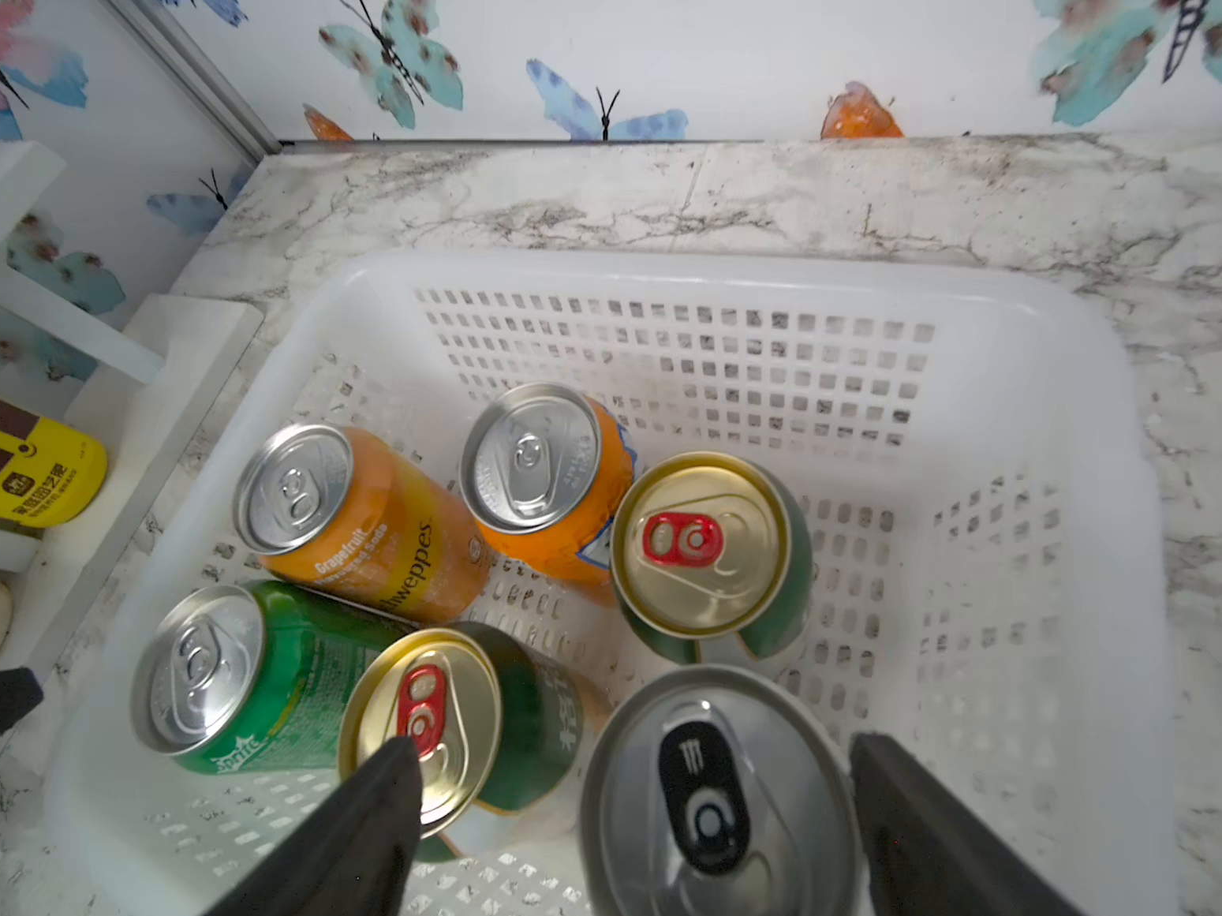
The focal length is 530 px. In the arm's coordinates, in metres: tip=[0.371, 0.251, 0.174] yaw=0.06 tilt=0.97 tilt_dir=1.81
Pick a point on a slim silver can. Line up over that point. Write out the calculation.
Slim silver can: pixel (716, 802)
Where the gripper would land: (641, 772)
Gap right in the image ≈ 0.015 m
Gap up in the image ≈ -0.005 m
Image right, in the arm's axes = (cos(yaw), sin(yaw)) = (cos(0.06), sin(0.06)) = (0.998, 0.060)
Image up, in the arm's axes = (-sin(yaw), cos(yaw)) = (-0.060, 0.998)
Move = gap right × image right + gap up × image up = 0.015 × (0.998, 0.060) + (-0.005) × (-0.060, 0.998) = (0.015, -0.004) m
New position = tip + move = (0.371, 0.251) + (0.015, -0.004) = (0.386, 0.247) m
Distance to move = √(0.015² + (-0.004)²) = 0.016 m
Lined up before moving (within 0.02 m)? 0.016 < 0.02, so yes
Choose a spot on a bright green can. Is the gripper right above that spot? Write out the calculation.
Bright green can: pixel (229, 678)
Where the gripper would land: (641, 772)
Gap right in the image ≈ -0.153 m
Gap up in the image ≈ 0.025 m
Image right, in the arm's axes = (cos(yaw), sin(yaw)) = (cos(0.06), sin(0.06)) = (0.998, 0.060)
Image up, in the arm's axes = (-sin(yaw), cos(yaw)) = (-0.060, 0.998)
Move = gap right × image right + gap up × image up = -0.153 × (0.998, 0.060) + 0.025 × (-0.060, 0.998) = (-0.154, 0.016) m
New position = tip + move = (0.371, 0.251) + (-0.154, 0.016) = (0.217, 0.267) m
Distance to move = √((-0.154)² + 0.016²) = 0.155 m
Lined up (within 0.02 m)? 0.155 ≥ 0.02, so no
